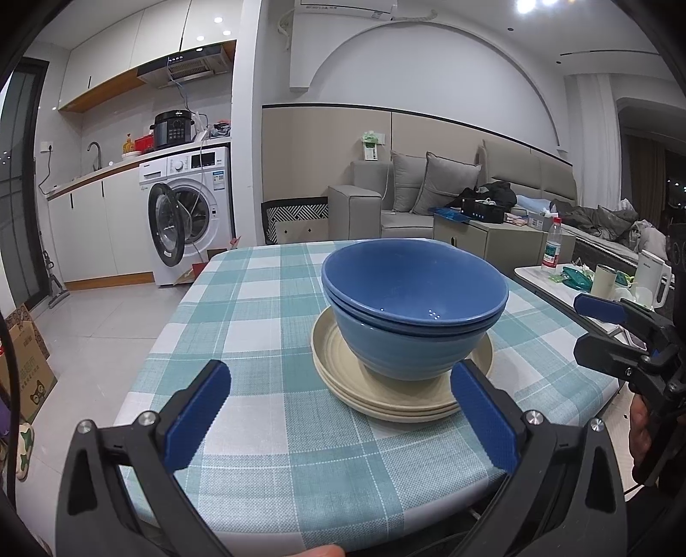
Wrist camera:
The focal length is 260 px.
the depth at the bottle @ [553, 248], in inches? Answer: approx. 29 inches
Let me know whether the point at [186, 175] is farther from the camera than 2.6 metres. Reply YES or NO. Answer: NO
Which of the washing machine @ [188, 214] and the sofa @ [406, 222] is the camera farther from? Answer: the sofa
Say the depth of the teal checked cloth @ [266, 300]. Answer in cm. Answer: approx. 43 centimetres
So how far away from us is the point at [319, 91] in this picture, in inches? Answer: approx. 65 inches
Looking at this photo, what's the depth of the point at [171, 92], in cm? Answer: approx. 137 centimetres
